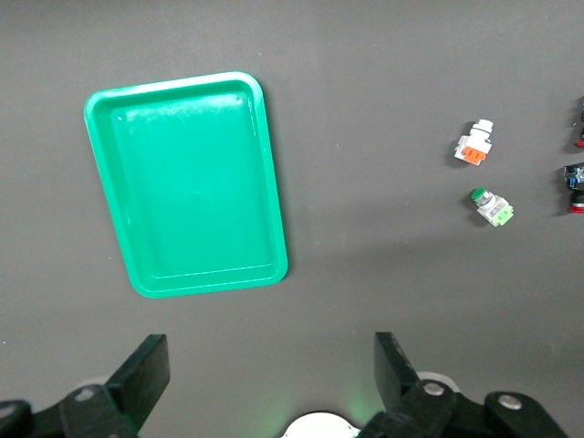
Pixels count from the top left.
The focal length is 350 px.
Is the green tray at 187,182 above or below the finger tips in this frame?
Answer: Above
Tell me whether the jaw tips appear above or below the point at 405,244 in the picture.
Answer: Below
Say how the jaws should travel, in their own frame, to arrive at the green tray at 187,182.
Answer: 16.2 centimeters left, 9.1 centimeters up, 40.9 centimeters forward
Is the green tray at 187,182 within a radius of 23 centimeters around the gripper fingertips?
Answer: No
